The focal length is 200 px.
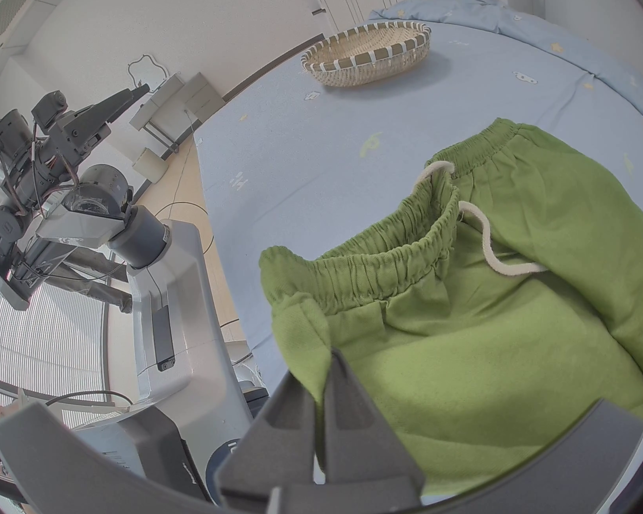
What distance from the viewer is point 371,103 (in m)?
0.285

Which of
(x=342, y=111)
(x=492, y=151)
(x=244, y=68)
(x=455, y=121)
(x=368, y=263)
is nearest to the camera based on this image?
(x=368, y=263)

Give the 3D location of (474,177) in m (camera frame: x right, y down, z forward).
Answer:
(0.148, -0.074, 0.160)

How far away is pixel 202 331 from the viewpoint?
22.0 cm

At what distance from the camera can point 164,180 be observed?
201.8cm

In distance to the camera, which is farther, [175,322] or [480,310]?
[175,322]

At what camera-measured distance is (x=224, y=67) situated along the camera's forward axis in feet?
6.057

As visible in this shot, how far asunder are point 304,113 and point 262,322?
38.0 cm

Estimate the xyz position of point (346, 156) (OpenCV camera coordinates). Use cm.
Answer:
(3.5, -13.7, 25.8)

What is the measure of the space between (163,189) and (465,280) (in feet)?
9.070

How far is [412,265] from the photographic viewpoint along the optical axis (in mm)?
136

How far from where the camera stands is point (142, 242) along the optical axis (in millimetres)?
226

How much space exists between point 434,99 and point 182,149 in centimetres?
309.2

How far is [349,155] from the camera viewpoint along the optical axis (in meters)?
0.257

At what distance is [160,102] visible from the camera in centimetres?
159.7

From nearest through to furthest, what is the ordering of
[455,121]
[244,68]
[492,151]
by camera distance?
[492,151]
[455,121]
[244,68]

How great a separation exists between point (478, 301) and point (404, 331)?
0.214ft

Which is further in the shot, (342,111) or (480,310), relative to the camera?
(342,111)

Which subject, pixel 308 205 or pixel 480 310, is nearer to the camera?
pixel 480 310

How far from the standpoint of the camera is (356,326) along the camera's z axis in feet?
0.443

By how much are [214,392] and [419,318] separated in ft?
0.694

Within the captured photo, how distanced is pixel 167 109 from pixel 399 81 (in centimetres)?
300.3

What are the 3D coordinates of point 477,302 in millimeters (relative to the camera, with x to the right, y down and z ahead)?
(124, 37, 138)
